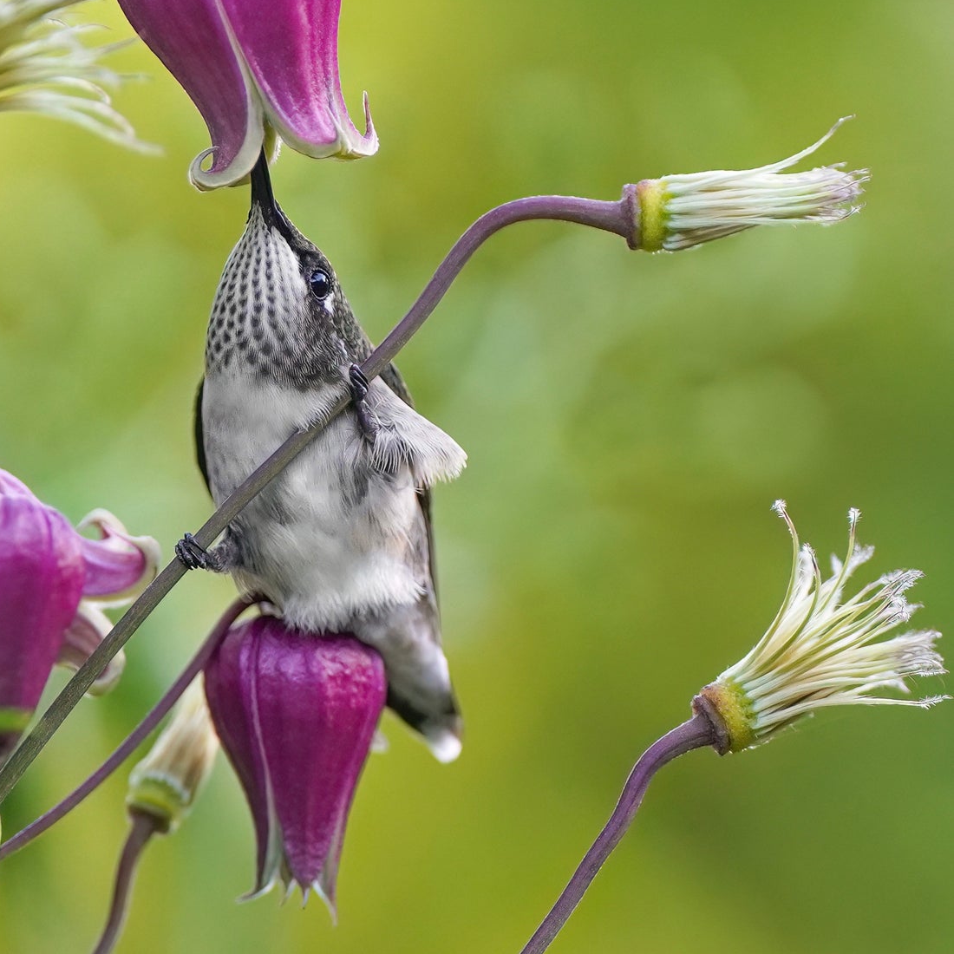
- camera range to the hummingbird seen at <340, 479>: 25.6 cm
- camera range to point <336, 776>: 20.6 cm
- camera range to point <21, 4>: 16.0 cm
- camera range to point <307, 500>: 25.5 cm
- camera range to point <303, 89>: 18.4 cm
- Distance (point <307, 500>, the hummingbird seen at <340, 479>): 0.4 cm
